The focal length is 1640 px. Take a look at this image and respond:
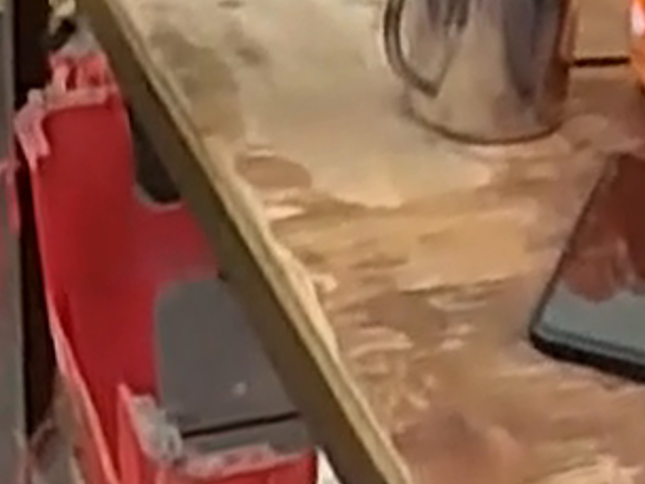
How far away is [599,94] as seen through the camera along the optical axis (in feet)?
2.748

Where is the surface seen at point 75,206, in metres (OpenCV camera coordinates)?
(-0.179, -0.026, 1.194)

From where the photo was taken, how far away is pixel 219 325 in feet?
5.031

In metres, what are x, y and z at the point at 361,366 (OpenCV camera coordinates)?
(0.015, 0.046, 0.613)

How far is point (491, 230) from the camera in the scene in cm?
70.1

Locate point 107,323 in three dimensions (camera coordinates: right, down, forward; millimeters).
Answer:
(-157, 59, 1206)

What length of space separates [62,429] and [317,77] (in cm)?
69.5

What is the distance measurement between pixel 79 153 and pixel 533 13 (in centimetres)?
49.4

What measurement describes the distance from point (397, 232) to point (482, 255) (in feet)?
0.123

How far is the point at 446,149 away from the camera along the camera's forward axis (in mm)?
758

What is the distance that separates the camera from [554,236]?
0.703 metres

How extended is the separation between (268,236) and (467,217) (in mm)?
88

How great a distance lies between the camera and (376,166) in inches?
29.12

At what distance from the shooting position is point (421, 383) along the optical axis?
0.604 m

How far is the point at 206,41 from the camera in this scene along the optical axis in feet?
2.745

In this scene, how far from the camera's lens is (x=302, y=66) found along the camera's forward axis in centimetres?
82.6
